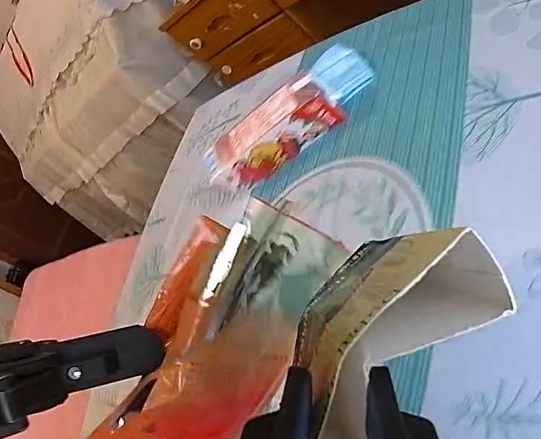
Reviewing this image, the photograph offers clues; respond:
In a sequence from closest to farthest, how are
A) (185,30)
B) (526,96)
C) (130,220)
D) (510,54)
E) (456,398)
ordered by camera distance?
1. (456,398)
2. (526,96)
3. (510,54)
4. (185,30)
5. (130,220)

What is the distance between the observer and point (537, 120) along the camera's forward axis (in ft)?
0.816

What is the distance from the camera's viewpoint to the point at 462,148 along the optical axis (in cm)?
28.5

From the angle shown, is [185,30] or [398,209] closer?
[398,209]

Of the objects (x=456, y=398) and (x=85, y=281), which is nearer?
(x=456, y=398)

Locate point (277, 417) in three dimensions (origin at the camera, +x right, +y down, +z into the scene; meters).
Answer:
(0.001, 0.043, 0.091)

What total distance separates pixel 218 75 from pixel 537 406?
50.23 inches

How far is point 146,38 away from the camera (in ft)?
4.098

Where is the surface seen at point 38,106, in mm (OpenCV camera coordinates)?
(-1020, -506, 1710)

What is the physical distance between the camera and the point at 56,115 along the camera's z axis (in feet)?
5.384

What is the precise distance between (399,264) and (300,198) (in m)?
0.278

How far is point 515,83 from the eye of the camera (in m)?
0.276

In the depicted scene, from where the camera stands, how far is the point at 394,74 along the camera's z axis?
382 mm

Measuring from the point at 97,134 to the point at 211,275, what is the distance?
62.30 inches

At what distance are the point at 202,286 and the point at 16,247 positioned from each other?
337.0 centimetres

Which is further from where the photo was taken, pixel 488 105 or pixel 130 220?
pixel 130 220

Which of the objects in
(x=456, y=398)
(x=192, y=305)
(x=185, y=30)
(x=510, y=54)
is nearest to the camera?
(x=192, y=305)

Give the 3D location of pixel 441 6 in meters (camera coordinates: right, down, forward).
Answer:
(0.161, -0.218, 0.384)

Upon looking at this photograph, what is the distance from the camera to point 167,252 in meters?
0.538

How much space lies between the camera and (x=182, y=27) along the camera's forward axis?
3.737 ft

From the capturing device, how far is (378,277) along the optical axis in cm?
11.3

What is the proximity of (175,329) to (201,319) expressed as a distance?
1.4 cm

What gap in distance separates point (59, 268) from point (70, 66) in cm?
71.0
